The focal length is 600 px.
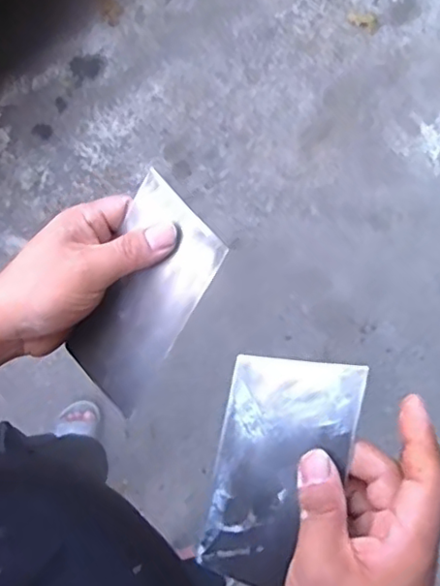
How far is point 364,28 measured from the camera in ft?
5.55

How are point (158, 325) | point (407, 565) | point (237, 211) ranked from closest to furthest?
point (407, 565) → point (158, 325) → point (237, 211)

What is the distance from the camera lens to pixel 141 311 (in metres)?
0.37

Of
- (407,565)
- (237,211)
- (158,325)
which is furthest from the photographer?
(237,211)

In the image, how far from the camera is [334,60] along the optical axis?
1.66 metres

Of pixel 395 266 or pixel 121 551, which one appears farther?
pixel 395 266

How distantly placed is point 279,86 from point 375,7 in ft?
1.27

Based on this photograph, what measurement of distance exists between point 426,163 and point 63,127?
0.96m

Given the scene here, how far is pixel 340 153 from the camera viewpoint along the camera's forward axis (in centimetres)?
159.7

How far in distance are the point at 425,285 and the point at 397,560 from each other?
127.3 cm

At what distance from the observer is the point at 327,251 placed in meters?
1.51

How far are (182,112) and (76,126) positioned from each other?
29.2 cm

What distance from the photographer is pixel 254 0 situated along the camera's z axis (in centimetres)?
168.7

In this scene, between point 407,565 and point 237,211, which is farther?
point 237,211

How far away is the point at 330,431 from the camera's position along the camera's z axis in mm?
361

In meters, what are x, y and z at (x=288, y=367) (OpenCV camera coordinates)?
(0.039, 0.042, 0.368)

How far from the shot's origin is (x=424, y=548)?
0.32 metres

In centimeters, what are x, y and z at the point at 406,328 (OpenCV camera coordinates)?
(43.1, 7.7, 149.9)

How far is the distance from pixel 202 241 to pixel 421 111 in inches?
58.00

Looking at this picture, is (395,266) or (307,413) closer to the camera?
(307,413)

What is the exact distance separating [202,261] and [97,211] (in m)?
0.08

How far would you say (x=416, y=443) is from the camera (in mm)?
335

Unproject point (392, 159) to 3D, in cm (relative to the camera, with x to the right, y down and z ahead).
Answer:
(44.1, -35.1, 159.7)
